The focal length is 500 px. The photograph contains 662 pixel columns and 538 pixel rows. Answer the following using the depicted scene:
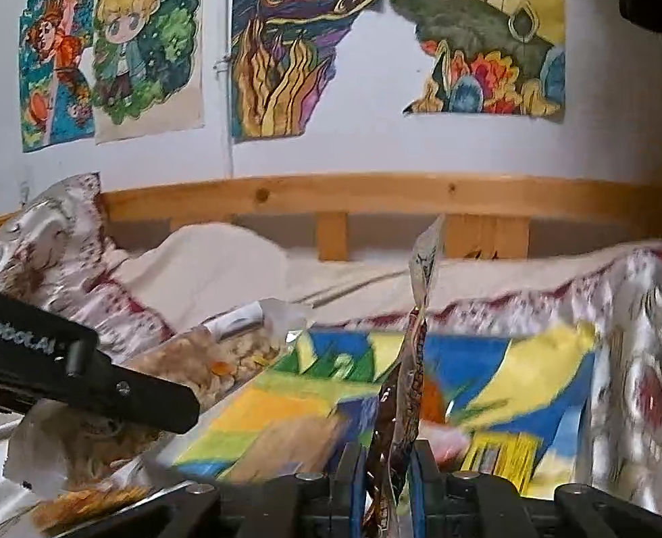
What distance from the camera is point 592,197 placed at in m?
0.62

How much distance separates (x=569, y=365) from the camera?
0.42m

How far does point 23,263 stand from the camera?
0.61 m

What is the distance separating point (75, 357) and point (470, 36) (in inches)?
28.25

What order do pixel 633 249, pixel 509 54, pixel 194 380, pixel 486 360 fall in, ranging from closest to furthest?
1. pixel 194 380
2. pixel 486 360
3. pixel 633 249
4. pixel 509 54

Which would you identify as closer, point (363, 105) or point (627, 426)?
point (627, 426)

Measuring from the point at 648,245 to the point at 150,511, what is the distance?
59.7 cm

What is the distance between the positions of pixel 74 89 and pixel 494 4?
0.80 m

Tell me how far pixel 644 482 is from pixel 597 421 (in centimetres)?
7.3

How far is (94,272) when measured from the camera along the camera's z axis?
714mm

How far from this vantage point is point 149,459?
15.38 inches

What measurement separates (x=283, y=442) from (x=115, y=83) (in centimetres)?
79.0

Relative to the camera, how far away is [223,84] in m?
0.81

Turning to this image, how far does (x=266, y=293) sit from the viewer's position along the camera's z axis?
0.68 m

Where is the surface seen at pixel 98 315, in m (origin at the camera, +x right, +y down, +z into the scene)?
(-0.315, 0.055, 0.631)

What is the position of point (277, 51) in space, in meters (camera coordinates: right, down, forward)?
(-0.092, -0.354, 0.768)

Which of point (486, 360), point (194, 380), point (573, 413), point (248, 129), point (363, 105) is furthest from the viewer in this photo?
point (248, 129)

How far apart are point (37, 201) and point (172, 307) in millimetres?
303

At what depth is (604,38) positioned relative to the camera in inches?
24.02

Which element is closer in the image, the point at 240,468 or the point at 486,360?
the point at 240,468

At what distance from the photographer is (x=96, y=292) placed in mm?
654

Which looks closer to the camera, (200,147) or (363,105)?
(363,105)

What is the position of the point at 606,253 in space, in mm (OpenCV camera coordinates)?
(335, -27, 555)
